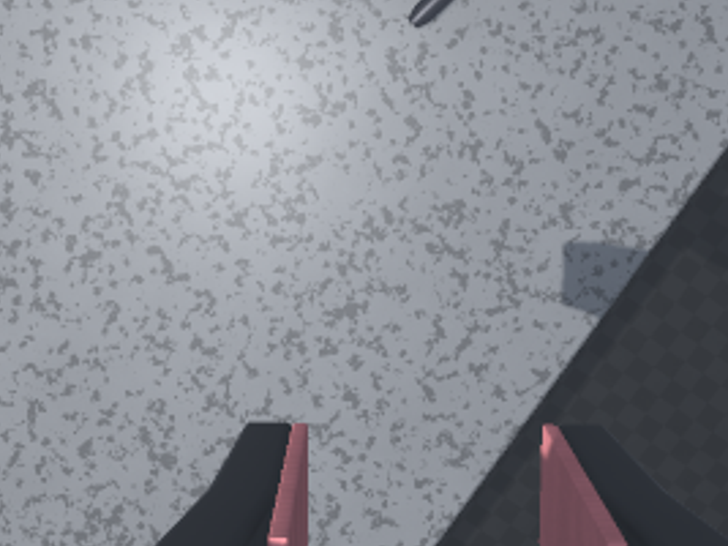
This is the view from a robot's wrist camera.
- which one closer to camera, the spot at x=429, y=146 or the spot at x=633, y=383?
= spot at x=429, y=146
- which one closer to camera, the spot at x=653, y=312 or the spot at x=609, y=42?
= spot at x=609, y=42
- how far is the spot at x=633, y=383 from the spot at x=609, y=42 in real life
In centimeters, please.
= 80.6
